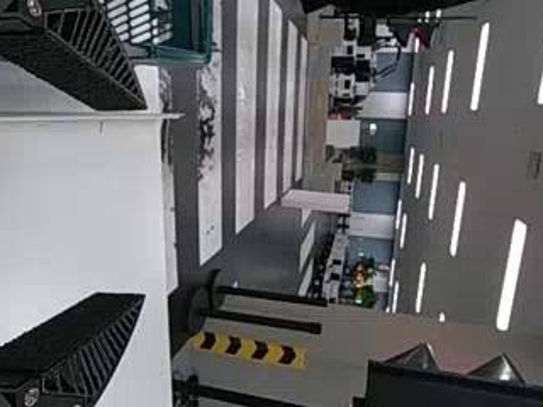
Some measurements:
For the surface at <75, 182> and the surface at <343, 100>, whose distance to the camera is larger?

The surface at <343, 100>

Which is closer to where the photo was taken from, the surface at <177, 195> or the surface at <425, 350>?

The surface at <425, 350>

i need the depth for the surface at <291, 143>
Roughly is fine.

Roughly 5.4 m

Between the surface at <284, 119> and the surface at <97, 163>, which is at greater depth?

The surface at <284, 119>

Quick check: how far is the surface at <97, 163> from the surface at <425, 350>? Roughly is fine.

Roughly 1.8 m

